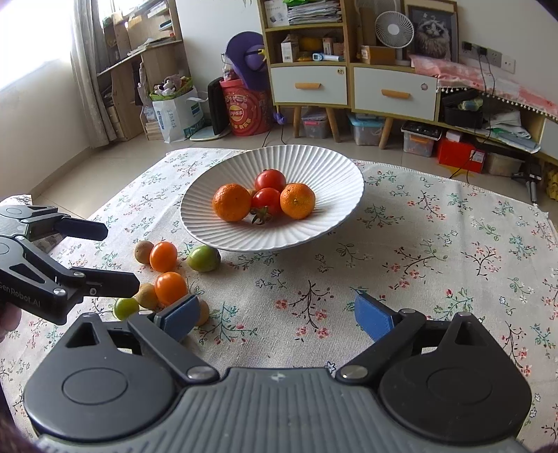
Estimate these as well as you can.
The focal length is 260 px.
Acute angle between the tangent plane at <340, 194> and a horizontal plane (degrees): 29
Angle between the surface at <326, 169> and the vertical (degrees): 62
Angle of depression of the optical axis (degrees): 41
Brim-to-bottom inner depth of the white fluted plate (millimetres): 31
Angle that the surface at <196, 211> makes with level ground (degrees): 28
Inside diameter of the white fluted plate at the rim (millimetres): 192
